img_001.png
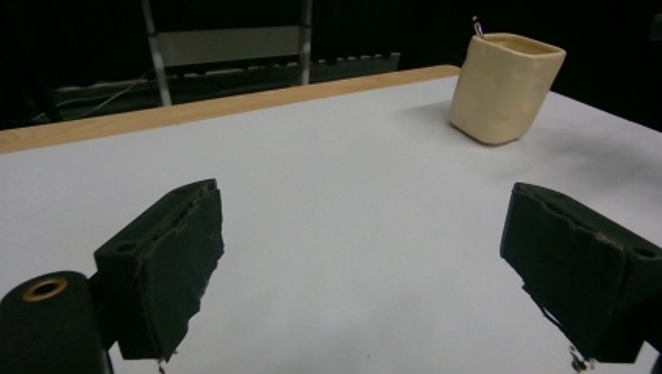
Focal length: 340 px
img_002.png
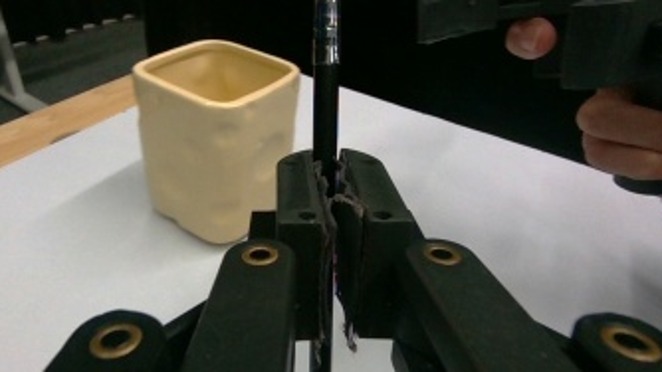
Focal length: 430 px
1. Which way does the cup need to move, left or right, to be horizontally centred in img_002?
right
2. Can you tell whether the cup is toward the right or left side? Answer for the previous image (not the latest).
right
